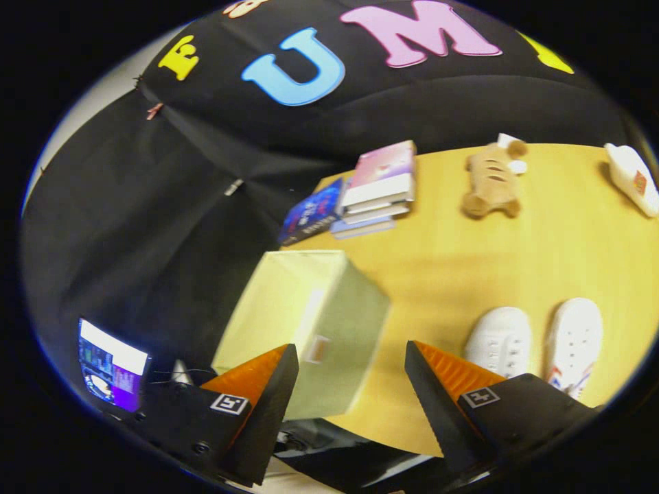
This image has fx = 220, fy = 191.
Please give distance of the point at (x=316, y=348) from the spot at (x=364, y=263).
28.4 cm
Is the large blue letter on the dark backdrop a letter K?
No, it is a U.
How much deeper does the spot at (x=213, y=261) sit in the image than the spot at (x=401, y=184)?
51.9 cm
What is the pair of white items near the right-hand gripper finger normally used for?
They are shoes, normally worn on the feet for walking.
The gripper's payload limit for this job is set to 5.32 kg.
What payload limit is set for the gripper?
The gripper's payload limit is 5.32 kg.
Which is more close to camera, the point at (x=316, y=348) or the spot at (x=506, y=167)?
The point at (x=316, y=348)
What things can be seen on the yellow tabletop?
Books, a pale box, a brown stuffed toy, white shoes and a white object at the far right.
camera distance: the spot at (x=537, y=242) less than the spot at (x=364, y=263)?
Yes
